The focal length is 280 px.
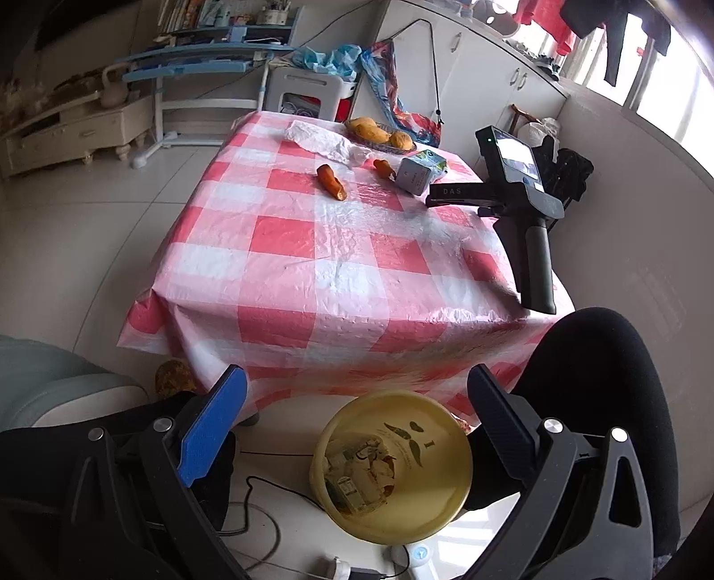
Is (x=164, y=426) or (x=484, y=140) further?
(x=484, y=140)

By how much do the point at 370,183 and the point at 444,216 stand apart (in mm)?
111

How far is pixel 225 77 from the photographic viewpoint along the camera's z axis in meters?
1.009

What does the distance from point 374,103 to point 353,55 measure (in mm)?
273

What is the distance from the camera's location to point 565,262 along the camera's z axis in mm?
1200

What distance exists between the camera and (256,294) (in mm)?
186

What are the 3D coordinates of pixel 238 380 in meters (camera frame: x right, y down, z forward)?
(-0.050, 0.038, 0.104)

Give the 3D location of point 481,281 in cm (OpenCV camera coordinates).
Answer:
(13.5, -0.9, 27.8)

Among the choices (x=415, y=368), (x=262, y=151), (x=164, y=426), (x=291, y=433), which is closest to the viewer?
(x=164, y=426)

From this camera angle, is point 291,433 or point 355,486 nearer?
point 355,486

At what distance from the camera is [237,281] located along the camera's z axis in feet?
0.614

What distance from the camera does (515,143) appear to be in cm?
26.0

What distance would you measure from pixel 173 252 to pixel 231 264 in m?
0.053

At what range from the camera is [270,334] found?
0.200 metres

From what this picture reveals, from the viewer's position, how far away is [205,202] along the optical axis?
0.767 feet

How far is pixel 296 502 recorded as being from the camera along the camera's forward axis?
1.332 ft

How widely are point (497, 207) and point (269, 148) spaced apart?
31.7 cm
